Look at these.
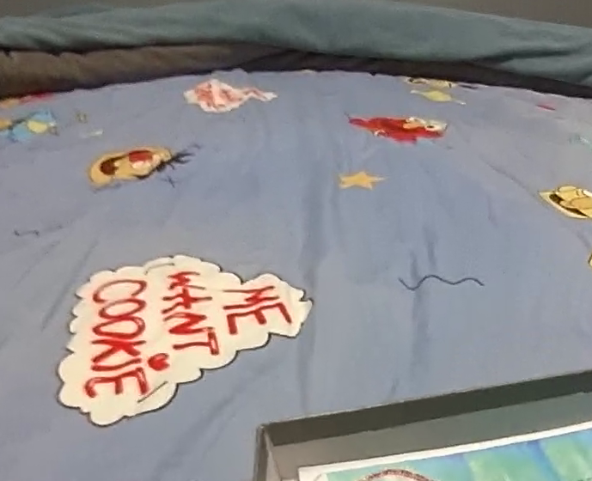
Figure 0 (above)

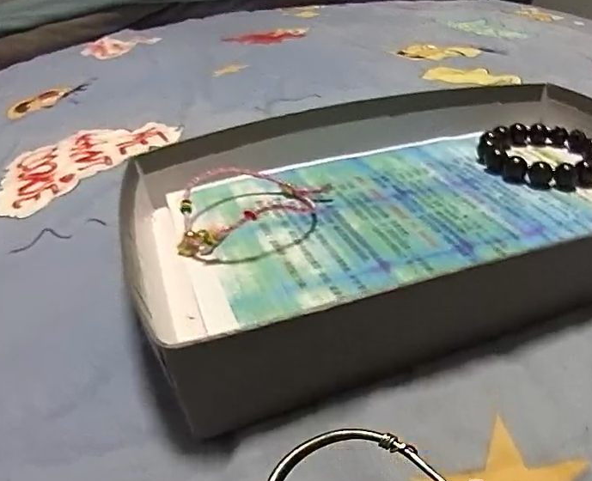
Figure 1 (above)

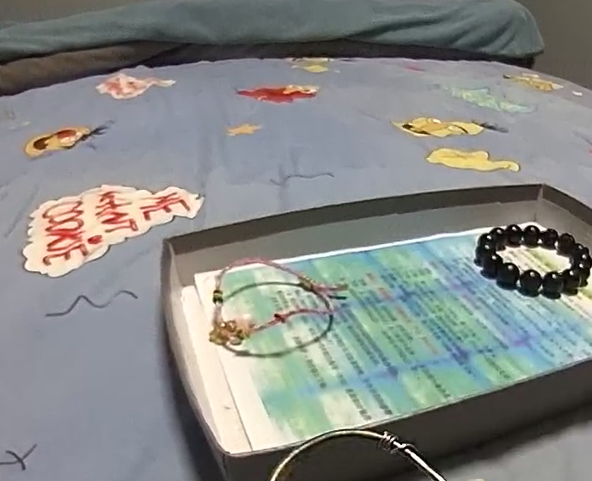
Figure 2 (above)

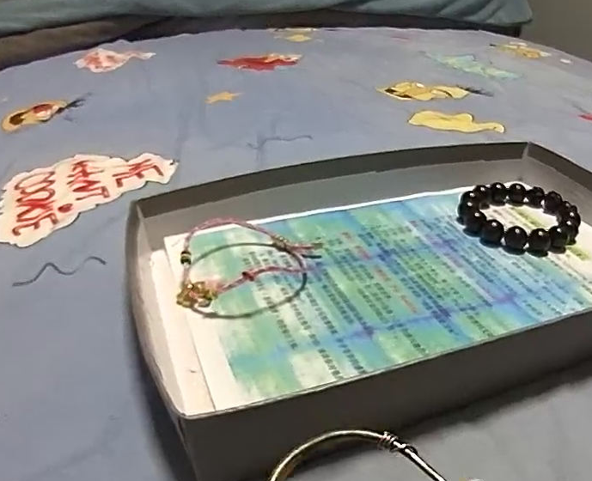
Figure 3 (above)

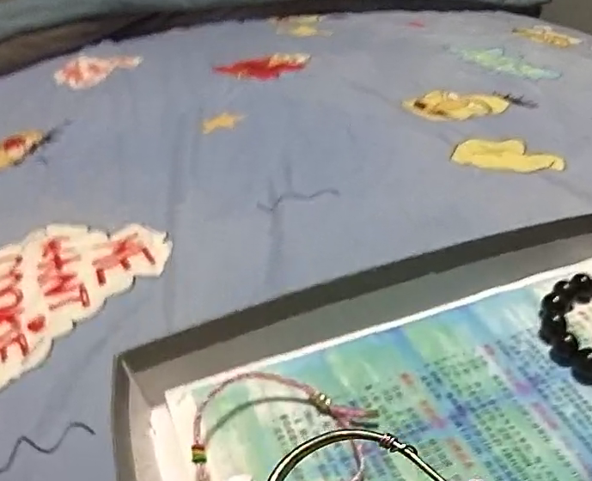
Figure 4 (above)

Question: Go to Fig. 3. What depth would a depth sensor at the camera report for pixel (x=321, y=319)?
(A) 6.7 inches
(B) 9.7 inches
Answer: (B) 9.7 inches

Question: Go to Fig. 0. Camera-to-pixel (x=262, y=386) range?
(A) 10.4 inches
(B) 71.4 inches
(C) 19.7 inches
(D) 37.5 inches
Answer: (A) 10.4 inches

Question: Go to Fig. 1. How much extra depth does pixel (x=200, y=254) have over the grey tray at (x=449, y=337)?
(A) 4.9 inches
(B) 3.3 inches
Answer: (B) 3.3 inches

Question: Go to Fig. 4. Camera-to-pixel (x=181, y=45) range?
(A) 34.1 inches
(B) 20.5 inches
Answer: (A) 34.1 inches

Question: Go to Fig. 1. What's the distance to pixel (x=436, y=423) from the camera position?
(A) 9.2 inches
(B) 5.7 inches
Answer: (B) 5.7 inches

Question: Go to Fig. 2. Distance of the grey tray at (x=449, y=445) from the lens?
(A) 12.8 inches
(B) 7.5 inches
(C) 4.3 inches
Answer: (B) 7.5 inches

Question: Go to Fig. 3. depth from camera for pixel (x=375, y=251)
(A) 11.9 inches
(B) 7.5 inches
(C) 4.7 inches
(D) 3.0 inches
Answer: (A) 11.9 inches

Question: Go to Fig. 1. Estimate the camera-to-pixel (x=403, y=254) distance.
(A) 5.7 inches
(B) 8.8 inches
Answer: (B) 8.8 inches

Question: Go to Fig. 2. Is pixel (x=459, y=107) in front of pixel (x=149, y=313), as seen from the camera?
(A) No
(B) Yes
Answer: (A) No

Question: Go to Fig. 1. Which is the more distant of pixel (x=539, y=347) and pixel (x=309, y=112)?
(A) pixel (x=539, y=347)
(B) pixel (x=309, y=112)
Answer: (B) pixel (x=309, y=112)

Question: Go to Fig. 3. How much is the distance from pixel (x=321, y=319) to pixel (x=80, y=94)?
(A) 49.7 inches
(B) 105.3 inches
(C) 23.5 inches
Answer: (C) 23.5 inches

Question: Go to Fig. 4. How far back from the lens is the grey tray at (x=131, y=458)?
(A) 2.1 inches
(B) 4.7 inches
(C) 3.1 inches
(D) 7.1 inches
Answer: (D) 7.1 inches

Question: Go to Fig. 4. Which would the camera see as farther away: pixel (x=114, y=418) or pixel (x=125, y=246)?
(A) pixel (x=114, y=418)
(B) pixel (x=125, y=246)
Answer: (B) pixel (x=125, y=246)

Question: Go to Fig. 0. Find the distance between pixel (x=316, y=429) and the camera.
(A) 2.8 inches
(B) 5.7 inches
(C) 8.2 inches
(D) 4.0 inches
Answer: (C) 8.2 inches

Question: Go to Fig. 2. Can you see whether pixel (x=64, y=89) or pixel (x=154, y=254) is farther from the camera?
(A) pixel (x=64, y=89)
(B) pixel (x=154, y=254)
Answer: (A) pixel (x=64, y=89)

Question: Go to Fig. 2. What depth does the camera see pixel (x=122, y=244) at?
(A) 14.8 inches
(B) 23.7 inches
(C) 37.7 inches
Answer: (A) 14.8 inches

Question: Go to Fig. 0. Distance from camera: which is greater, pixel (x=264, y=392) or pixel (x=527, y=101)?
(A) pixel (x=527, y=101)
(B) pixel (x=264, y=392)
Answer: (A) pixel (x=527, y=101)

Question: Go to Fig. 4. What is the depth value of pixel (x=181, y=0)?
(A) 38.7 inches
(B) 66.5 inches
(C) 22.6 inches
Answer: (A) 38.7 inches

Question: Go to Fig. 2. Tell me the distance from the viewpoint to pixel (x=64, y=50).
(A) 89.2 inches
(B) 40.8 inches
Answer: (B) 40.8 inches

